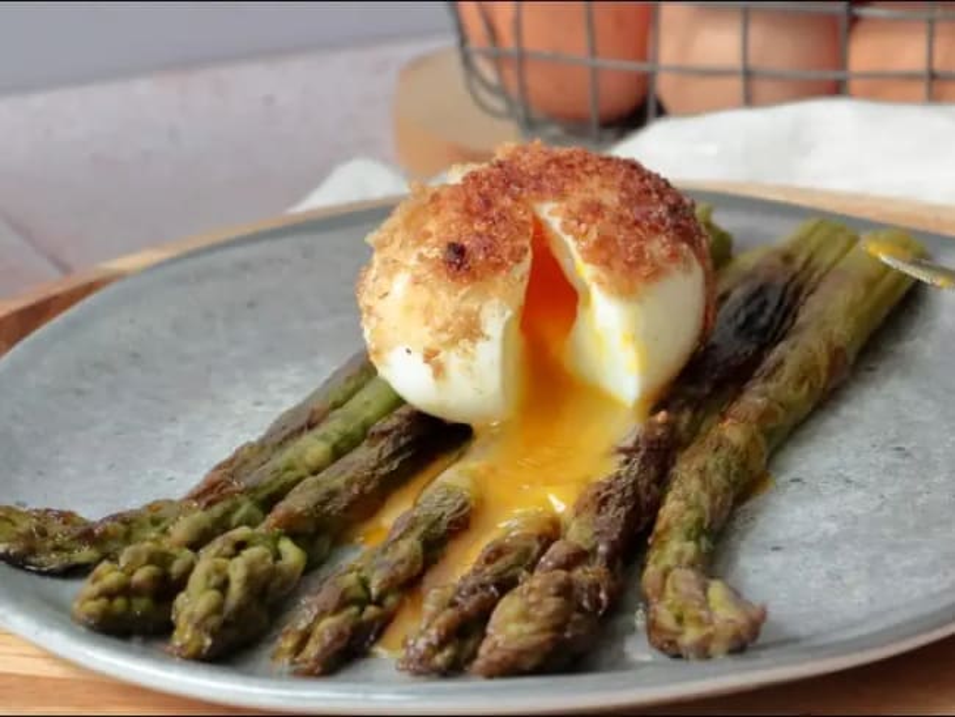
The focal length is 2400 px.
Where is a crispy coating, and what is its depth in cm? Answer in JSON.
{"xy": [495, 243], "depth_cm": 38.4}
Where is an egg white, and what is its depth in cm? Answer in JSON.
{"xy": [589, 347], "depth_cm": 38.8}
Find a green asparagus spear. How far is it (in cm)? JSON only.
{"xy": [644, 465], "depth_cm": 37.0}
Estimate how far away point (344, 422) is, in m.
0.394
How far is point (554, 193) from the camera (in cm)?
39.5
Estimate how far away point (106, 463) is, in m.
0.397
